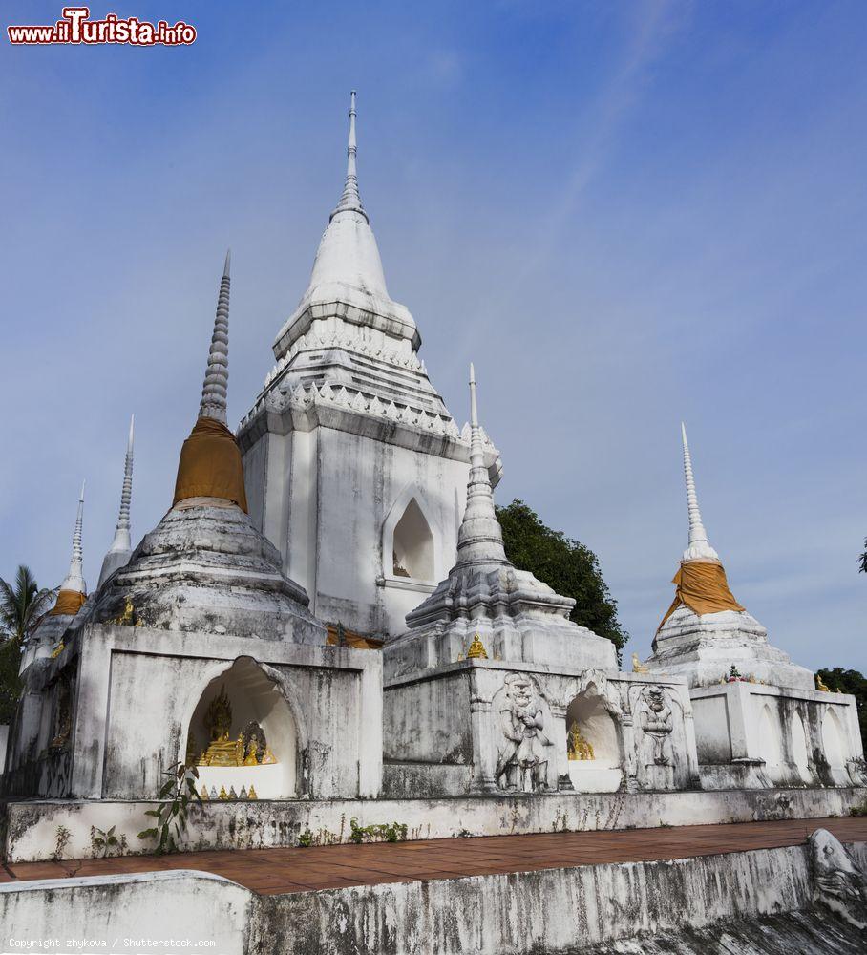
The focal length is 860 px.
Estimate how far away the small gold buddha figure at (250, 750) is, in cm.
851.6
